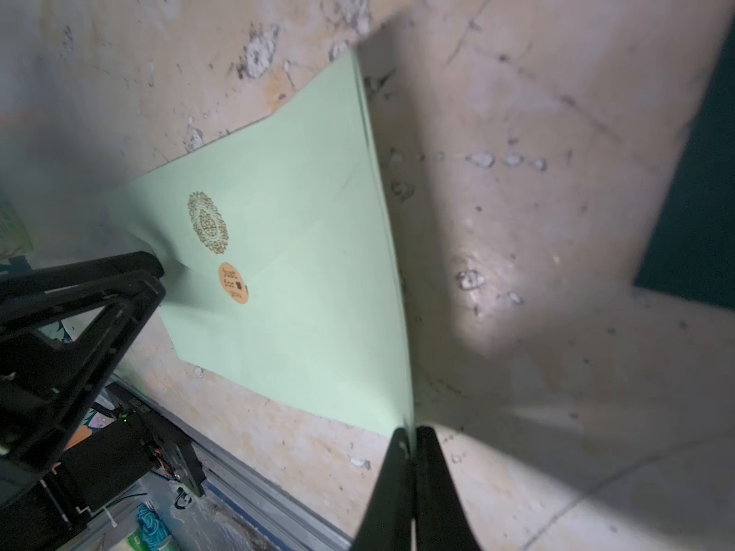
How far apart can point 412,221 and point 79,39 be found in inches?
7.24

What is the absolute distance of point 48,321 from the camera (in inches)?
5.19

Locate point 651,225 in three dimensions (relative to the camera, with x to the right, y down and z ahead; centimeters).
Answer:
(5.2, -0.8, 5.1)

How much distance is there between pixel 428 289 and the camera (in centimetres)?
8.6

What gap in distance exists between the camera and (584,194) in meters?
0.056

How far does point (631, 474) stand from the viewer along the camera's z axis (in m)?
0.069

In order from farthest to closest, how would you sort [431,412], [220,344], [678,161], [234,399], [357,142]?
[234,399]
[220,344]
[431,412]
[357,142]
[678,161]

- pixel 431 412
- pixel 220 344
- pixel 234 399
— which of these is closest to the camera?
pixel 431 412

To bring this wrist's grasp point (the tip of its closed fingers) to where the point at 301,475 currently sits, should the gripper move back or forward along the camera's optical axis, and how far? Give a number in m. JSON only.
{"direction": "forward", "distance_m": 0.094}

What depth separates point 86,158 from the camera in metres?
0.204

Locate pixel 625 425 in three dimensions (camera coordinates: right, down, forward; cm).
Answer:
(6.0, 3.3, 6.6)

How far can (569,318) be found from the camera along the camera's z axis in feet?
0.214

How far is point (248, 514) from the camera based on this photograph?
290mm

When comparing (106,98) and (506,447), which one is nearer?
(506,447)

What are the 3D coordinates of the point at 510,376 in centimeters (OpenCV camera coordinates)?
(3.9, 2.5, 8.0)

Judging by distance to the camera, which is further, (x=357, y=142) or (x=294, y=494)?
(x=294, y=494)

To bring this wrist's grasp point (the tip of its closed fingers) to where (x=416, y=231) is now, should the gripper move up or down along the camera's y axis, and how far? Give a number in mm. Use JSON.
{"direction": "up", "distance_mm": 60}

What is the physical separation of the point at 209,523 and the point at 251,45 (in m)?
0.478

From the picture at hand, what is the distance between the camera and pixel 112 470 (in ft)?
1.105

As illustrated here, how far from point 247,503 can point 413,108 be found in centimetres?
31.7

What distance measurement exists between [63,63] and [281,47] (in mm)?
163

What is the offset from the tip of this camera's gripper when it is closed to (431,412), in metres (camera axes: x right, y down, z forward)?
(0.010, -0.006, 0.006)

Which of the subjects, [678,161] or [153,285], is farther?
[153,285]

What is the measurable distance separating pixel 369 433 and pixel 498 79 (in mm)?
122

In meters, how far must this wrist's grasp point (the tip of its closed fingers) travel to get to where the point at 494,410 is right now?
0.030

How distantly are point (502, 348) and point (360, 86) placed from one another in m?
0.071

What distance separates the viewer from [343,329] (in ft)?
0.361
